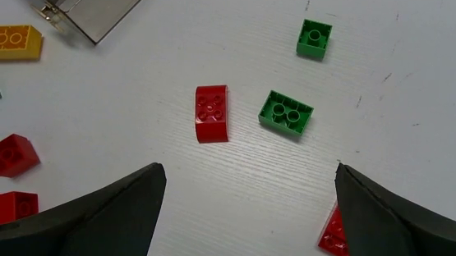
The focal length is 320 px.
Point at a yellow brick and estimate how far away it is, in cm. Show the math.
Pixel: (20, 41)
Endpoints: (21, 25), (21, 59)
Apparent size = 59 - 25 = 34 px
Actual size ≈ 3.8 cm
Depth = focal length × actual size / apparent size = 320 × 3.8 / 34 = 35.8 cm
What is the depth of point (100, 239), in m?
0.093
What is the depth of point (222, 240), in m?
0.315
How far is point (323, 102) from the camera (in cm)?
35.0
